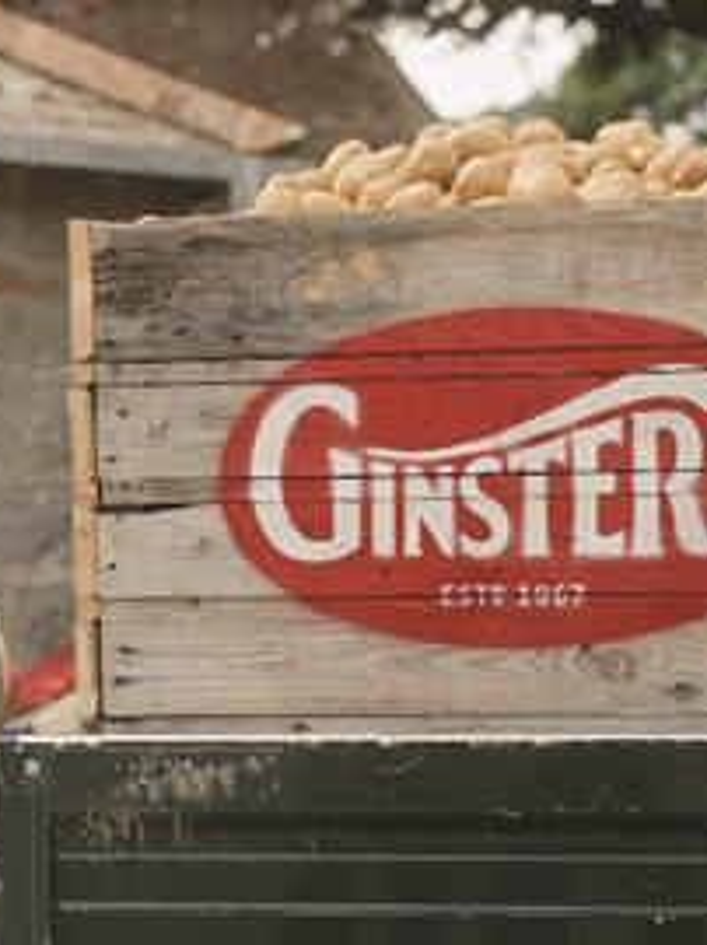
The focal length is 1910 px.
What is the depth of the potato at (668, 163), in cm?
233.1
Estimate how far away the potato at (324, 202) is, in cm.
230.9
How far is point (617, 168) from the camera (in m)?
2.314
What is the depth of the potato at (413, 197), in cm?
228.7
